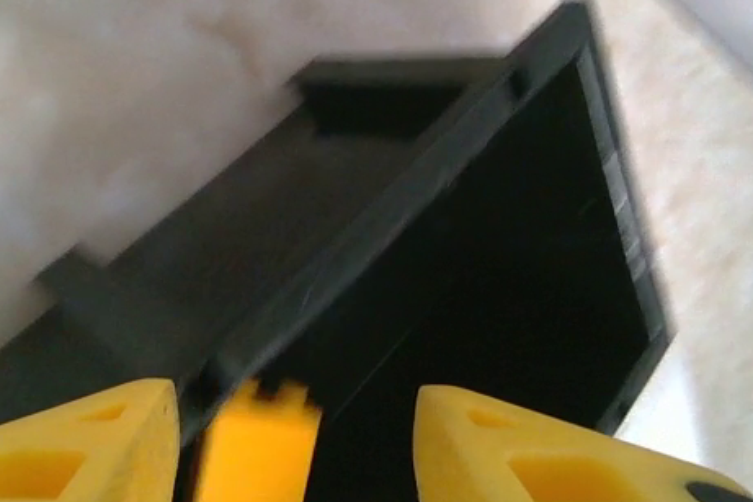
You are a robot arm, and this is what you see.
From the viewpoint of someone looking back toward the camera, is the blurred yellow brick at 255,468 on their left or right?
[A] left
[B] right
B

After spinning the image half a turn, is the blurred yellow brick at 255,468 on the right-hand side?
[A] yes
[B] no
A

